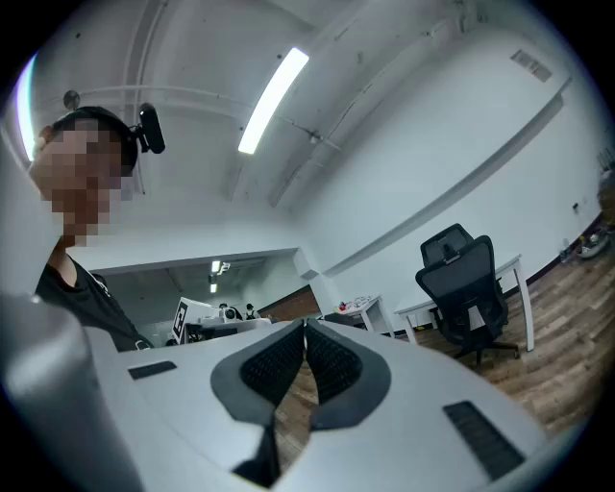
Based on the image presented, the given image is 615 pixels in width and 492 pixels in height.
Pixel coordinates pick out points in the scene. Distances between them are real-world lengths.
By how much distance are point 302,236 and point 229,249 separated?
141.2 cm

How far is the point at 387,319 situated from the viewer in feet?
5.957

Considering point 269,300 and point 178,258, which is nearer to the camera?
point 178,258

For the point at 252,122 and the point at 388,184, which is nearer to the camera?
the point at 252,122

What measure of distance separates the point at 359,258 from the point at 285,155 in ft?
6.644

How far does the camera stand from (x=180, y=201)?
178.6 cm

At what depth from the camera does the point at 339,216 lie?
2.241 metres

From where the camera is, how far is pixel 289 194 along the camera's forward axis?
275.1 centimetres

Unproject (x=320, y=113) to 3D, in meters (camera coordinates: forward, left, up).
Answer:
(1.613, -0.184, 1.863)

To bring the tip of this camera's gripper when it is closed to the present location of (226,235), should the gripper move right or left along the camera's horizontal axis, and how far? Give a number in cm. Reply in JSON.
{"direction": "left", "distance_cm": 124.4}

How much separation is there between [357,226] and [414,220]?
0.767 meters

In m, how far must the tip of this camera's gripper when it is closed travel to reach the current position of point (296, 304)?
3.752

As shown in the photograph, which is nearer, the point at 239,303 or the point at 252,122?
the point at 252,122

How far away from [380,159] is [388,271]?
1.527 meters

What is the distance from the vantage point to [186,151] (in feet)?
4.680

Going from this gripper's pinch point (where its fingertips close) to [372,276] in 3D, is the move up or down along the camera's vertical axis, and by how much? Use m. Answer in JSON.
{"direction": "down", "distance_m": 0.392}

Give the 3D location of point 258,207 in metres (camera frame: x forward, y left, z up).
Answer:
(2.671, 0.935, 0.759)

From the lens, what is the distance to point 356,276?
222.0cm

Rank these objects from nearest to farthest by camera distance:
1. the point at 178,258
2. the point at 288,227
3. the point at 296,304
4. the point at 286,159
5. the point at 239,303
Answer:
the point at 178,258, the point at 286,159, the point at 288,227, the point at 296,304, the point at 239,303

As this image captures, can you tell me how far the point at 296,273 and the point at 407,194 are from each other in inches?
106.14

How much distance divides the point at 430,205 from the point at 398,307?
1221mm

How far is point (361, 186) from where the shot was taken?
190.8cm

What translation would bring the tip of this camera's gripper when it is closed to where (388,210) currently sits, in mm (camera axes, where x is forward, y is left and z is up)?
(1575, -1045, 505)

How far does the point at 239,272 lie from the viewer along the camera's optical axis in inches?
200.61

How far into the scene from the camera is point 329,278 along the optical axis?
2650mm

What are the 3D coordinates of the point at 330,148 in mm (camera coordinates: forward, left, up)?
(2071, -368, 1585)

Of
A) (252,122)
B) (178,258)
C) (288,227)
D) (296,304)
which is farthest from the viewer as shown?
(296,304)
